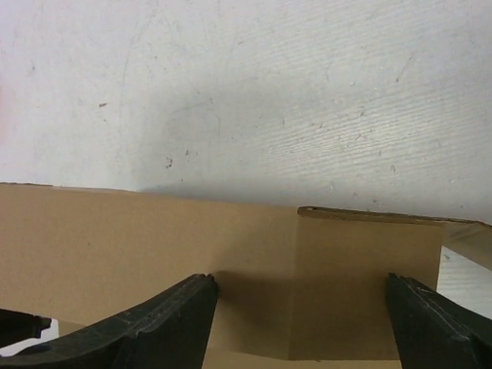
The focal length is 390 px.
- From the wrist camera view, how far is the box at (82, 255) from the fingertips?
1) 10.2 centimeters
2) 26.8 centimeters
3) 16.5 centimeters
- 1
